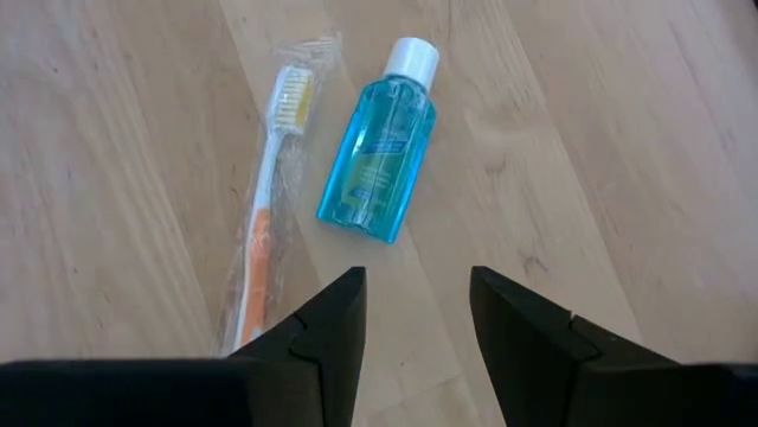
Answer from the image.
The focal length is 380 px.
Which direction, left or right, aligns the end effector with the orange wrapped toothbrush? left
Point the gripper at the small blue mouthwash bottle: going by the camera picture, up or down? up
What forward advance puts the fingertips level with the small blue mouthwash bottle, in metres? Just the number. 0.064
Tell me the along-axis distance from the gripper's tips to the orange wrapped toothbrush. I need it in metres. Just the number. 0.062
How far sideways must you move the gripper to be aligned with the small blue mouthwash bottle, in metres? 0.011 to the left
